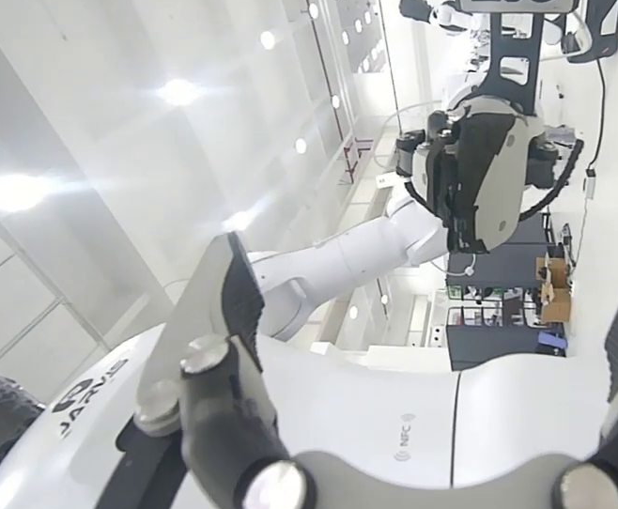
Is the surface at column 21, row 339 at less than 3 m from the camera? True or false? false
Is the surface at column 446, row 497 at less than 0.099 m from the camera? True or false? true
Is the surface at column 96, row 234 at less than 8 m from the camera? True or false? true
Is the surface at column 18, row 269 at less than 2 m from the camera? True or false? false
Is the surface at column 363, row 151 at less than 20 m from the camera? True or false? true
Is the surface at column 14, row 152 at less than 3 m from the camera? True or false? false
